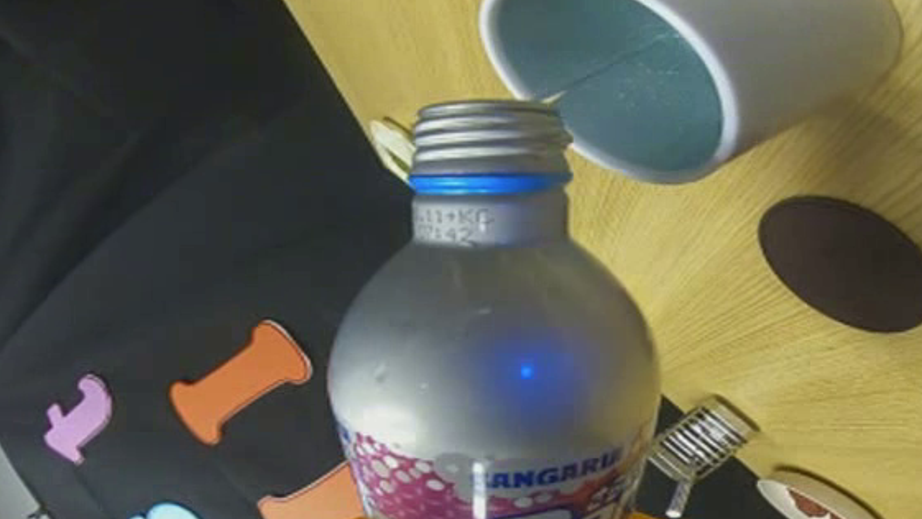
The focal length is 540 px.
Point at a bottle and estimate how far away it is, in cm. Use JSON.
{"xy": [493, 357], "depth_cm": 8.5}
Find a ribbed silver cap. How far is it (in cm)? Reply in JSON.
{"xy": [479, 135], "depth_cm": 8.5}
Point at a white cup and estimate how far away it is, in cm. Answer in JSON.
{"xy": [778, 20], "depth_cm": 8.1}
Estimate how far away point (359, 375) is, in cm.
9.3
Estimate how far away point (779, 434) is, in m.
0.372
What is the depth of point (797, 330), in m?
0.254
